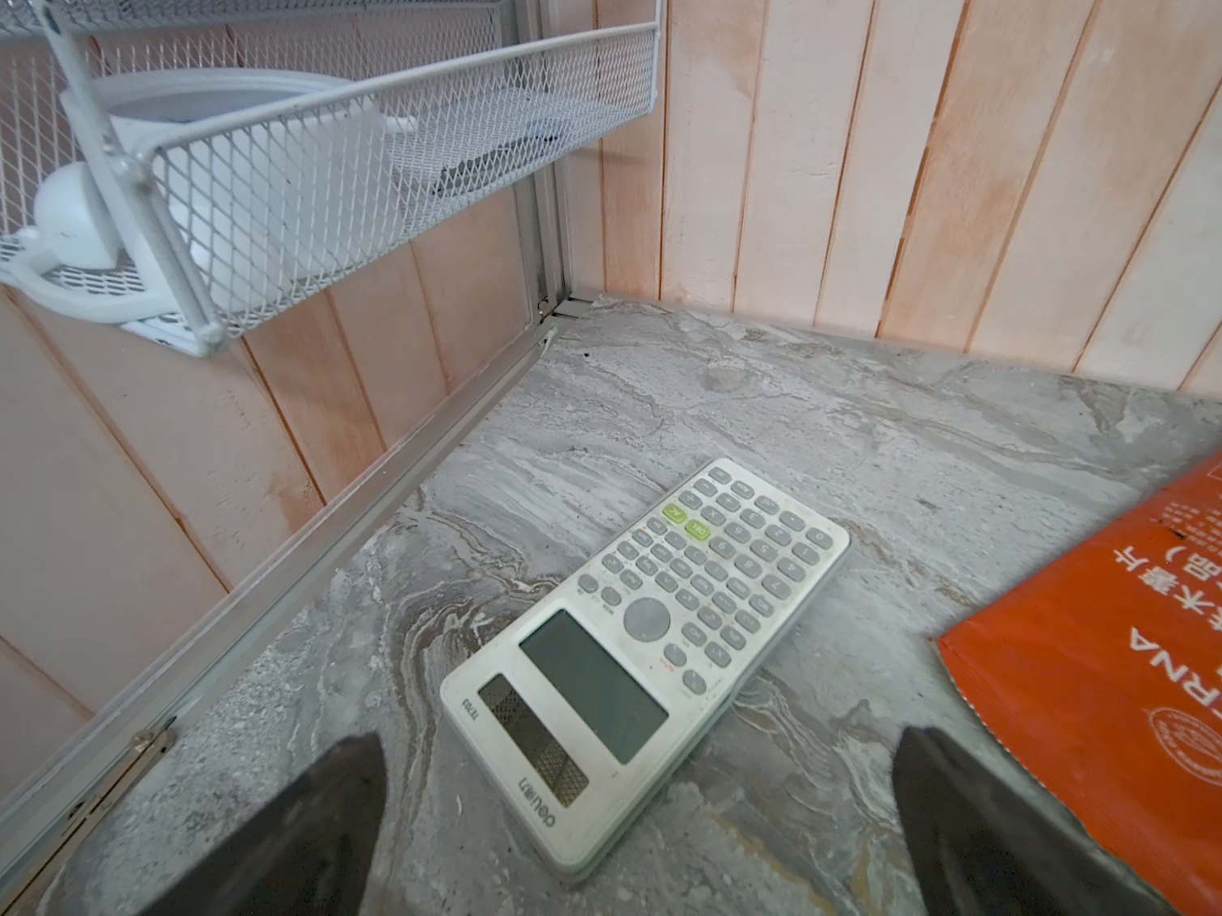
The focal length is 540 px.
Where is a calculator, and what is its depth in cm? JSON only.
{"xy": [591, 695], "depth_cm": 18.6}
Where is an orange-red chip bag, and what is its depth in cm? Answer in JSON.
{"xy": [1199, 671], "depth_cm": 19.9}
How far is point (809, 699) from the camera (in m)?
0.20
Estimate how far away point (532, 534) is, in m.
0.26
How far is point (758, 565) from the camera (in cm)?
22.3
